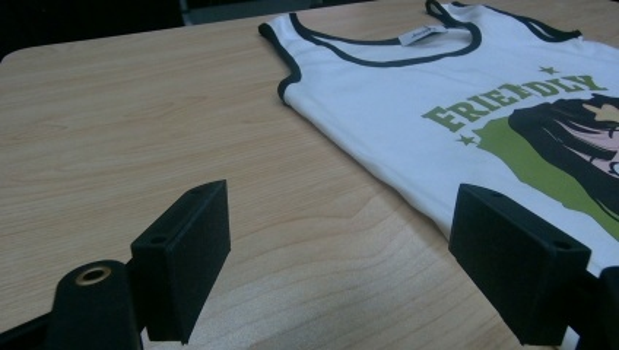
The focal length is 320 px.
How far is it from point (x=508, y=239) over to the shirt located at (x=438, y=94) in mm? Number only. 205
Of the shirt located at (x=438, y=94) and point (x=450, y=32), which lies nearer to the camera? shirt located at (x=438, y=94)
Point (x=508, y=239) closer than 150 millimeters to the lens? yep
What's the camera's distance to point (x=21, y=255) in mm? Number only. 144
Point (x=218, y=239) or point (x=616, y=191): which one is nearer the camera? point (x=218, y=239)
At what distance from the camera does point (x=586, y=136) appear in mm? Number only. 209
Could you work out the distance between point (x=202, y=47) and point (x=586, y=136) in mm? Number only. 345
